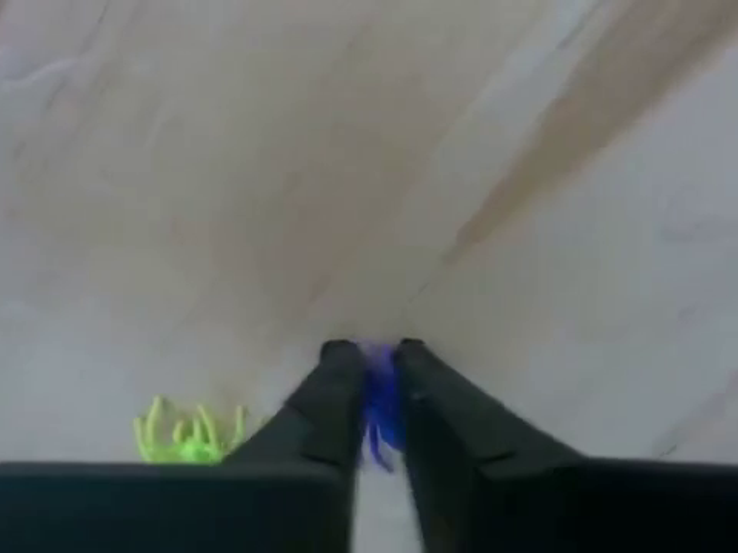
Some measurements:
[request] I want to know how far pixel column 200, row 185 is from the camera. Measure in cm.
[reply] Approximately 8.4 cm.
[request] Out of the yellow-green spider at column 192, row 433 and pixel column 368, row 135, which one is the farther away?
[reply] Probably the yellow-green spider at column 192, row 433.
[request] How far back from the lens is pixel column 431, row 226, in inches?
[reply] Roughly 3.5 in.
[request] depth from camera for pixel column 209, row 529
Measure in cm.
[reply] Maybe 3.5 cm.
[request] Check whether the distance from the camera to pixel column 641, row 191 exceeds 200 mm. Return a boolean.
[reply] False
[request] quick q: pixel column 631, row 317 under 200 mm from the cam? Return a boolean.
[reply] True
